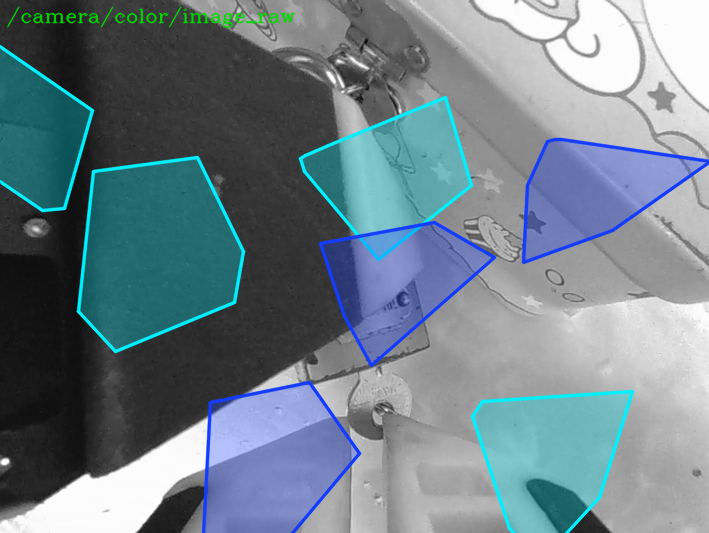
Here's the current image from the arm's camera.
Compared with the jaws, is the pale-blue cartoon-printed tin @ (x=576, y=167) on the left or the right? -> Right.
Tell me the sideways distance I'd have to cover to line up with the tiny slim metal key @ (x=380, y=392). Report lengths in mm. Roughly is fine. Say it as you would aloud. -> Four millimetres right.
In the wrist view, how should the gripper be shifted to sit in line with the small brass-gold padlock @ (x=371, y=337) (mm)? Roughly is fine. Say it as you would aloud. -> One millimetre right, twenty-two millimetres up.
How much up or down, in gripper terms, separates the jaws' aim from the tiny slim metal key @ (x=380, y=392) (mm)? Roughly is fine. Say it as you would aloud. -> Two millimetres up.
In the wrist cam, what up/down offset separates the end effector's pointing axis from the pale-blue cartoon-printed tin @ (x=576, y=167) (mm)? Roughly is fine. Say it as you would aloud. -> Fifty-five millimetres up.
